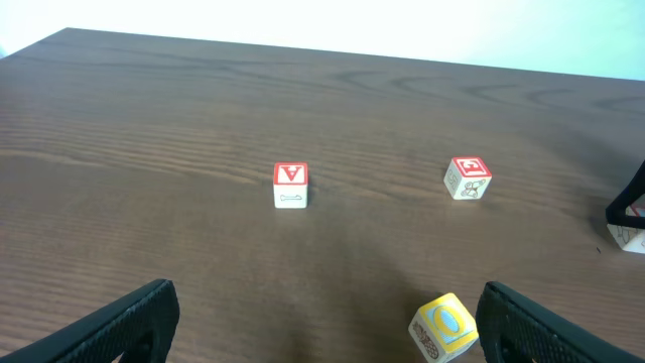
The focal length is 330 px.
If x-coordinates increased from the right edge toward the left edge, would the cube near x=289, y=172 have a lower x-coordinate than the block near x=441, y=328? No.
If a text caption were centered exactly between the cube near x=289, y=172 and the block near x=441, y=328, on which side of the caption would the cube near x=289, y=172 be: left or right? Left.
